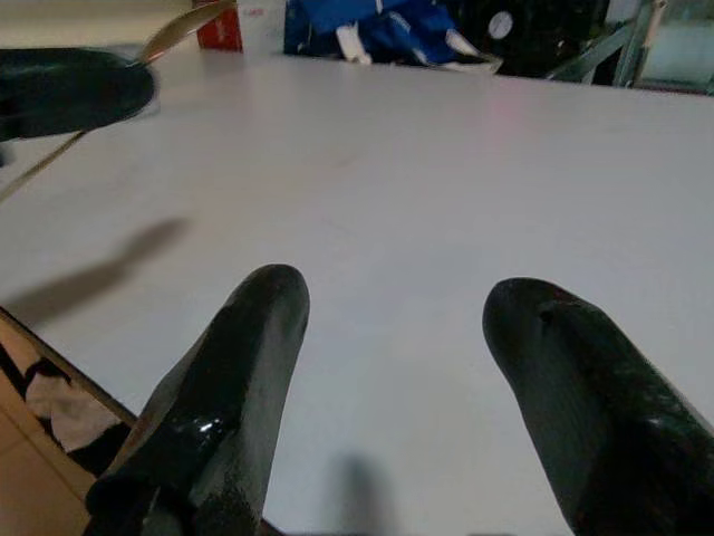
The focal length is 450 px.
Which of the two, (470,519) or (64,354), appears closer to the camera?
(470,519)

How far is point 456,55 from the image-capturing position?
2.686ft

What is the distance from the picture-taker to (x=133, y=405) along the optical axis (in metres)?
0.186

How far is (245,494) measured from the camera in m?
0.065

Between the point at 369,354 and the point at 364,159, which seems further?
the point at 364,159

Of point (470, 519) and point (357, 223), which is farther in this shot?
point (357, 223)

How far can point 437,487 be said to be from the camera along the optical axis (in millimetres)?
150

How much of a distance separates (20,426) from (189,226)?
101.7cm

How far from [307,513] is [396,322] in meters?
0.097

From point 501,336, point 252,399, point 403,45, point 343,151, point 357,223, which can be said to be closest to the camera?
point 252,399

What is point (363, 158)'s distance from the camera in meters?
0.407

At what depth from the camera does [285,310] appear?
0.087 m

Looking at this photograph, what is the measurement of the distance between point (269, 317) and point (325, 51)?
0.860 m

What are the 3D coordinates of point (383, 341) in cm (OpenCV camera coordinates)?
(1.2, 3.7, 21.0)

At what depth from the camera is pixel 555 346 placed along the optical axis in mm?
74

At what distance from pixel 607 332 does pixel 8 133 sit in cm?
17.9

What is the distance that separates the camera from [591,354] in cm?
6.7

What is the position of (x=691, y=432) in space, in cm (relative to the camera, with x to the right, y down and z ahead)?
(4.1, 2.1, 5.6)

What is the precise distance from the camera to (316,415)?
0.587 feet

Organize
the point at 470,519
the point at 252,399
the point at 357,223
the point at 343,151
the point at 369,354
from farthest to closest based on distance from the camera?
the point at 343,151
the point at 357,223
the point at 369,354
the point at 470,519
the point at 252,399

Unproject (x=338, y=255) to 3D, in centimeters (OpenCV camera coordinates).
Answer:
(-1.2, -0.4, 27.7)

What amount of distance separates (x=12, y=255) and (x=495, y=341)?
1.028 feet

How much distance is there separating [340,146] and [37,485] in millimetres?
929
